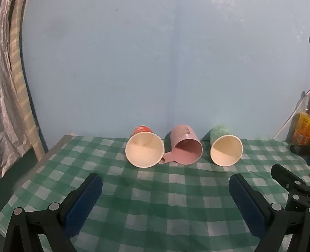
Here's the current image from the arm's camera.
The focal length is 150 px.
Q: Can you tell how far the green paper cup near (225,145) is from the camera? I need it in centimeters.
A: 39.6 cm
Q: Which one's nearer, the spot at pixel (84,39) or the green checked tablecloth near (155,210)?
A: the green checked tablecloth near (155,210)
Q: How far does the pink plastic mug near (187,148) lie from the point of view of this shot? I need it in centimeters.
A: 38.8 cm
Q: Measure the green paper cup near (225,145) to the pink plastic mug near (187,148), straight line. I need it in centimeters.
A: 11.6 cm
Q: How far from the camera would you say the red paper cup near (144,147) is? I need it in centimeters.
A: 37.8 cm
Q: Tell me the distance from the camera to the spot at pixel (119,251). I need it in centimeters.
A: 16.0 cm
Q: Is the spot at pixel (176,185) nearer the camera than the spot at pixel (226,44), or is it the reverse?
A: the spot at pixel (176,185)
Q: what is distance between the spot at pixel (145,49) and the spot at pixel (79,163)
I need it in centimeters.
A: 34.1 cm
